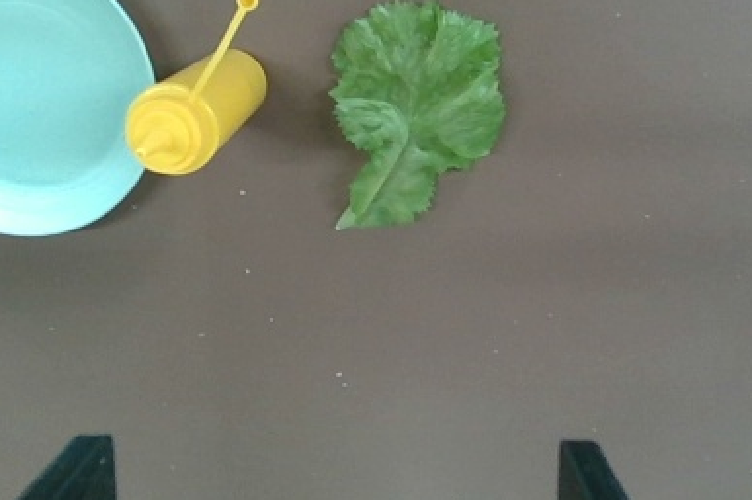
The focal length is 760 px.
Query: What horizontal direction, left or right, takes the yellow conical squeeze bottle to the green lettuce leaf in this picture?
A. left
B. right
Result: B
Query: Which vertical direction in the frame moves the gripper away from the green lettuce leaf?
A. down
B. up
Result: A
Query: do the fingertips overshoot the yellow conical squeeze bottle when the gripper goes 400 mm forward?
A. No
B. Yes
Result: B
